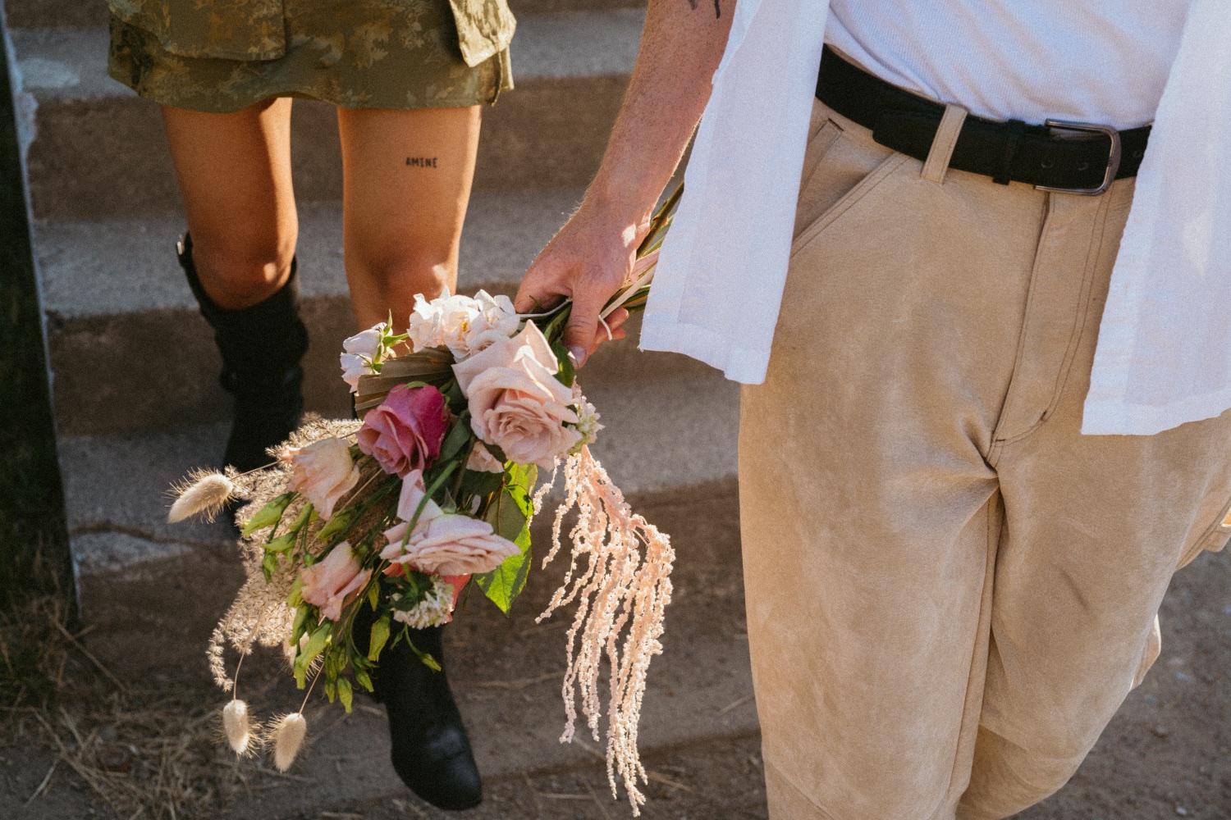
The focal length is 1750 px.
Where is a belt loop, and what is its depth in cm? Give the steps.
Location: (943, 144)
Edges: (930, 181), (958, 106)
Size in pixels = √((958 − 930)² + (181 − 106)²) = 80 px
Actual size ≈ 5.7 cm
Depth = focal length × actual size / size in pixels = 1750 × 5.7 / 80 = 124.7 cm
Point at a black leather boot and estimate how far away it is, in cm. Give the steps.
Location: (258, 364)
Edges: (186, 234), (270, 460)
Size in pixels = √((270 − 186)² + (460 − 234)²) = 241 px
Actual size ≈ 27.4 cm
Depth = focal length × actual size / size in pixels = 1750 × 27.4 / 241 = 199.0 cm
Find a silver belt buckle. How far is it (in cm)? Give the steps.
Location: (1109, 160)
Edges: (1082, 123), (1100, 193)
Size in pixels = √((1100 − 1082)² + (193 − 123)²) = 72 px
Actual size ≈ 5.1 cm
Depth = focal length × actual size / size in pixels = 1750 × 5.1 / 72 = 124.0 cm
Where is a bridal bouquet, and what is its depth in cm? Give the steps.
Location: (441, 517)
Edges: (209, 644), (642, 305)
Size in pixels = √((642 − 209)² + (644 − 305)²) = 550 px
Actual size ≈ 41.7 cm
Depth = focal length × actual size / size in pixels = 1750 × 41.7 / 550 = 132.7 cm
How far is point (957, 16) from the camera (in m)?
1.235
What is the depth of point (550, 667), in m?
2.130
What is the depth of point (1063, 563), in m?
1.343
